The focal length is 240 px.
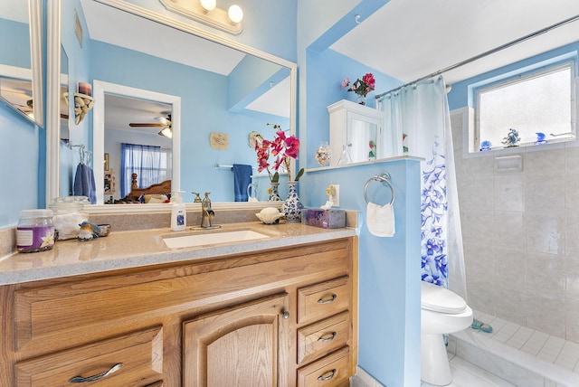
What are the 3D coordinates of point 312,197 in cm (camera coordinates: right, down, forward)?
(16, 3, 167)

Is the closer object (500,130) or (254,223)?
(254,223)

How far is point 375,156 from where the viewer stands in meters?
2.05

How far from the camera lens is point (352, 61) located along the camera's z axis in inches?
81.4

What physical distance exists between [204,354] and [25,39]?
125 centimetres

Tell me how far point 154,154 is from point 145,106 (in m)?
0.25

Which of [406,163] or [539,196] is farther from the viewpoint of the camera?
[539,196]

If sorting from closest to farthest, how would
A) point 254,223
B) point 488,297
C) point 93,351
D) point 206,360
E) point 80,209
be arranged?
1. point 93,351
2. point 206,360
3. point 80,209
4. point 254,223
5. point 488,297

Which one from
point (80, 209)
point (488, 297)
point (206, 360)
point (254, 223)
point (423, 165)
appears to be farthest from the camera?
point (488, 297)

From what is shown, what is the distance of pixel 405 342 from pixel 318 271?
1.77 feet

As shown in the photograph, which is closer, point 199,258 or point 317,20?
point 199,258

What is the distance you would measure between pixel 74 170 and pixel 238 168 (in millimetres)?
786

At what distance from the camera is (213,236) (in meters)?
1.24

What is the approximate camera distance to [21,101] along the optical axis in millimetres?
797

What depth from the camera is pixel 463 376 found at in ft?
5.16

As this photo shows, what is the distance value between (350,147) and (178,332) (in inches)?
60.9

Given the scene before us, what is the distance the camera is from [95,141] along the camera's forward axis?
116 centimetres

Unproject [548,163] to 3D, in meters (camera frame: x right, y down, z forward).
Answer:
(2.08, -0.24, 1.95)

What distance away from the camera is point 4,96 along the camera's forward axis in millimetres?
702

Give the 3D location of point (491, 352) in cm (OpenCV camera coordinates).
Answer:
(135, 106, 163)

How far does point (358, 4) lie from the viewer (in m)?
1.37

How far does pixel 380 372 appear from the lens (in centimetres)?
125

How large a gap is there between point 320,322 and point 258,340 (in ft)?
1.07
